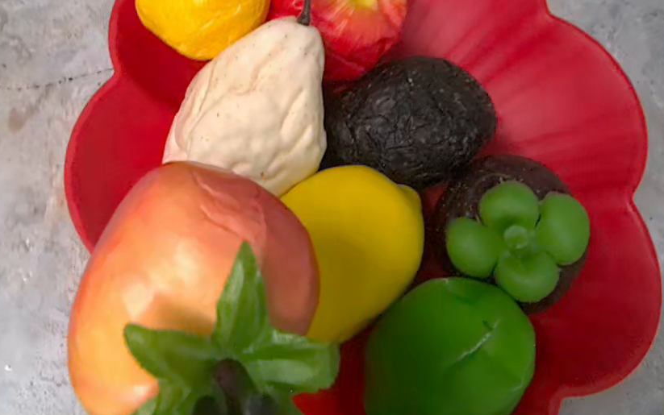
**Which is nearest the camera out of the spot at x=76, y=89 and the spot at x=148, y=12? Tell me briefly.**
Should be the spot at x=148, y=12.

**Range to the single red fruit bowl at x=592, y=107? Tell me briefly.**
About 11.1 in from the camera.

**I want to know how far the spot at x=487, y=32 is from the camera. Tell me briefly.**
The camera is 11.5 in from the spot at x=487, y=32.

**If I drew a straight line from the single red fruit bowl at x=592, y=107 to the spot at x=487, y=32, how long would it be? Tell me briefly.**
It comes to 2.3 in.

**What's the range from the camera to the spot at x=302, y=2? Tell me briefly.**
It's roughly 8.8 in from the lens.

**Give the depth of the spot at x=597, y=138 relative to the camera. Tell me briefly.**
Its depth is about 11.0 in.

